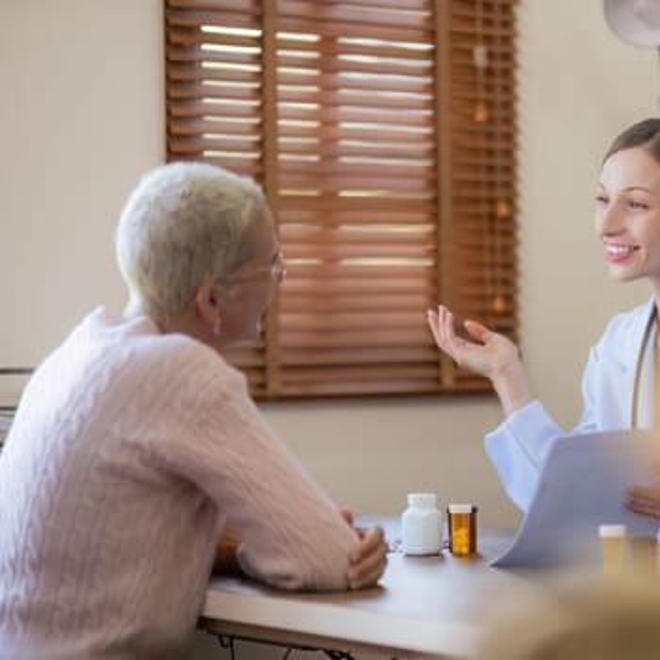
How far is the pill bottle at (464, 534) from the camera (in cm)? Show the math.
Opposite edges: (462, 503), (462, 558)
True size ≈ 8.6 cm
Size in pixels = 558 - 503 = 55 px
Focal length ≈ 1800 px
Distance from the camera = focal length · true size / size in pixels = 1800 · 8.6 / 55 = 281.5 cm
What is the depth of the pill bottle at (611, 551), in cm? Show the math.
Opposite edges: (611, 524), (616, 573)
True size ≈ 6.3 cm
Size in pixels = √((616 - 611)² + (573 - 524)²) = 49 px
Distance from the camera = focal length · true size / size in pixels = 1800 · 6.3 / 49 = 231.4 cm
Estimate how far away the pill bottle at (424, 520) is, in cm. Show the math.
Opposite edges: (421, 492), (421, 556)
True size ≈ 9.9 cm
Size in pixels = 556 - 492 = 64 px
Distance from the camera = focal length · true size / size in pixels = 1800 · 9.9 / 64 = 278.4 cm
